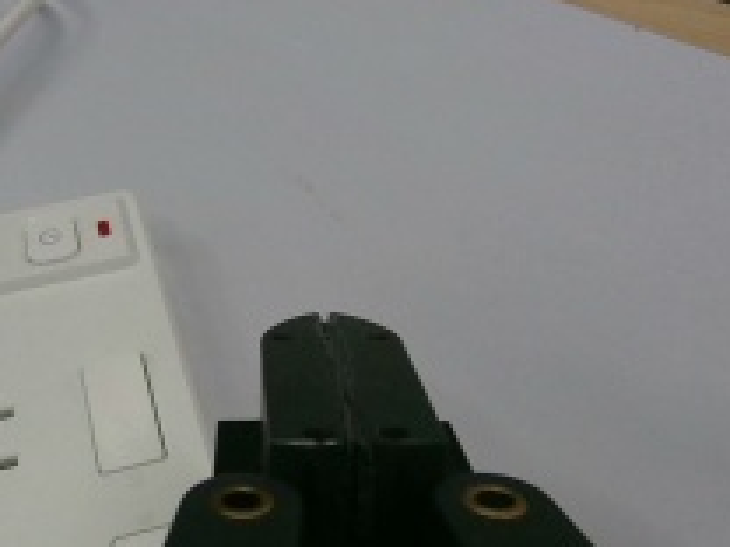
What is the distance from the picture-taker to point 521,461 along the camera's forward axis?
0.592 ft

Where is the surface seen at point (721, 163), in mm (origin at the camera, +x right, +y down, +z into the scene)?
(116, -36, 273)

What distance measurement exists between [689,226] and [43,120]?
221mm

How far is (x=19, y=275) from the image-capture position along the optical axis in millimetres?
176

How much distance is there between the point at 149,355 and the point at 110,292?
23mm

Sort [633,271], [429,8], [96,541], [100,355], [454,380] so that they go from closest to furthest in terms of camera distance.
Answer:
[96,541]
[100,355]
[454,380]
[633,271]
[429,8]

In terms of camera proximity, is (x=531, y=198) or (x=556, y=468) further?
(x=531, y=198)

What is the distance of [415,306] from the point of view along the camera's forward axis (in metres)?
0.215

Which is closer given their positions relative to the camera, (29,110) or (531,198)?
(531,198)

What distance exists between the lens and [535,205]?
25.1 cm

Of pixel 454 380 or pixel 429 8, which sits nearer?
pixel 454 380

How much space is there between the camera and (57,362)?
0.160m

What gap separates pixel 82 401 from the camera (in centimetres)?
15.3

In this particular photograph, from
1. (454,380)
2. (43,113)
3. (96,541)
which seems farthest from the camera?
(43,113)

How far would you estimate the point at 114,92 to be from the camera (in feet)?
0.947

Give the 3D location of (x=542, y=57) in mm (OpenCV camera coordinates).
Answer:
(68, -85, 321)

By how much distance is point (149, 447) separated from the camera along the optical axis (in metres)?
0.146

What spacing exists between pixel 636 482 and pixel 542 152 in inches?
5.06

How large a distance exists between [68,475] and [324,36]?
0.235 metres

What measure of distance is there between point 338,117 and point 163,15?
0.111m

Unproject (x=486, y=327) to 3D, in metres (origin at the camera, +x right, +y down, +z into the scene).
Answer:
(0.032, 0.015, 0.211)

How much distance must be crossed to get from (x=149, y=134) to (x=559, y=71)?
6.26 inches

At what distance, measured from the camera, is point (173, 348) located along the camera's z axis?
6.50 inches
